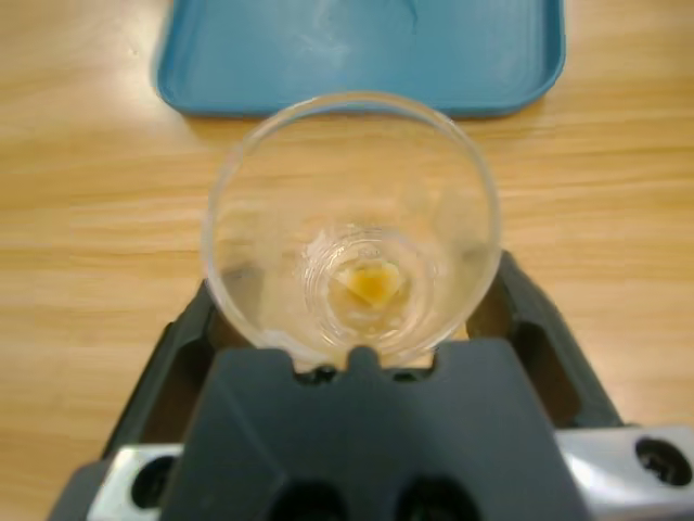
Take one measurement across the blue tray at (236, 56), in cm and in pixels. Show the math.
True span ≈ 24.3 cm
Edge pixels: (161, 58), (564, 58)
Apparent span = 564 − 161 = 403 px
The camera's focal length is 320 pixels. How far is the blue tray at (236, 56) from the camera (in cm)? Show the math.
Distance from the camera = focal length × true span ÷ apparent span = 320 × 24.3 ÷ 403 = 19.3 cm
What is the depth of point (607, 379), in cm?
14.2
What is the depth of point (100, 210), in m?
0.203
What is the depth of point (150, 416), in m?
0.064
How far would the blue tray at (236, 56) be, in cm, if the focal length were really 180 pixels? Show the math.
Distance from the camera = focal length × true span ÷ apparent span = 180 × 24.3 ÷ 403 = 10.9 cm
